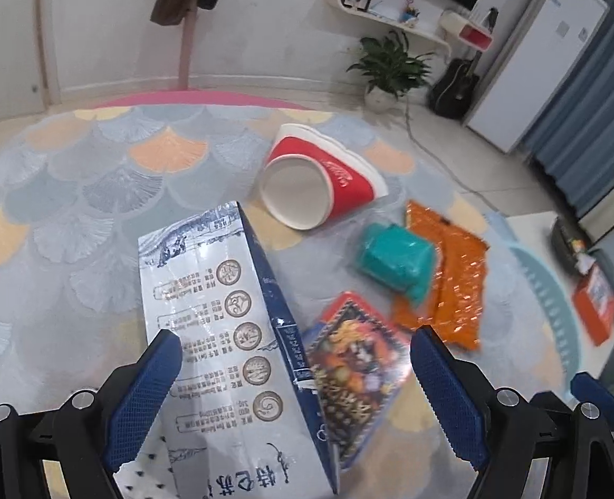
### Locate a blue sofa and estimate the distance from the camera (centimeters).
Not found

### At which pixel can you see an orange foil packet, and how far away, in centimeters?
(450,287), 21.7 cm

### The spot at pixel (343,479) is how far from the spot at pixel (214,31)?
~171.5 cm

